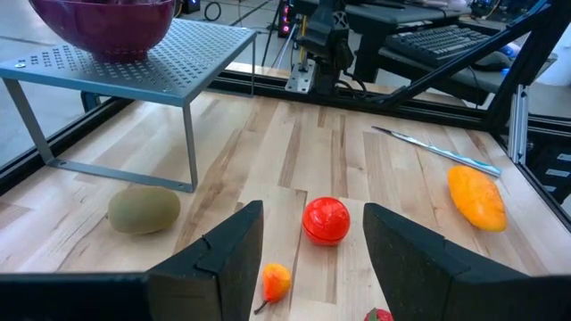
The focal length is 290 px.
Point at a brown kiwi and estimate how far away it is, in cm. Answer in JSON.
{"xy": [144, 209], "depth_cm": 29.5}
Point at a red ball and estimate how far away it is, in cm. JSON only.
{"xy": [326, 214], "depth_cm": 31.7}
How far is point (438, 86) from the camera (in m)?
0.746
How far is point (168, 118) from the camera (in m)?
0.521
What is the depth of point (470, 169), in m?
0.417
